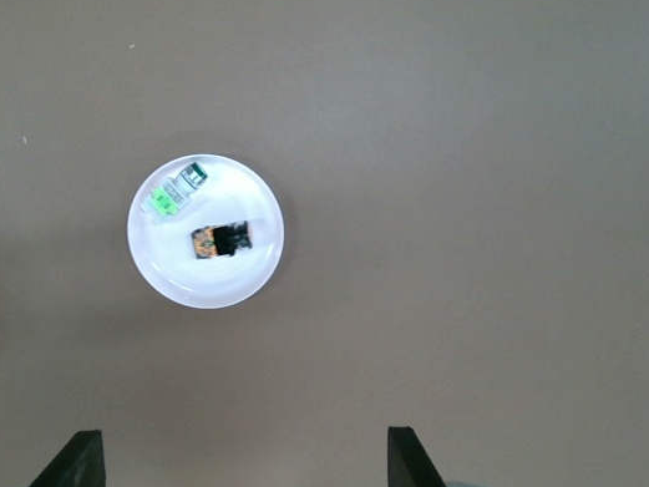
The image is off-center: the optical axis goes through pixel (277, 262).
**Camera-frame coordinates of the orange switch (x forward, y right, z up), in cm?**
(56.0, -6.6, 2.6)

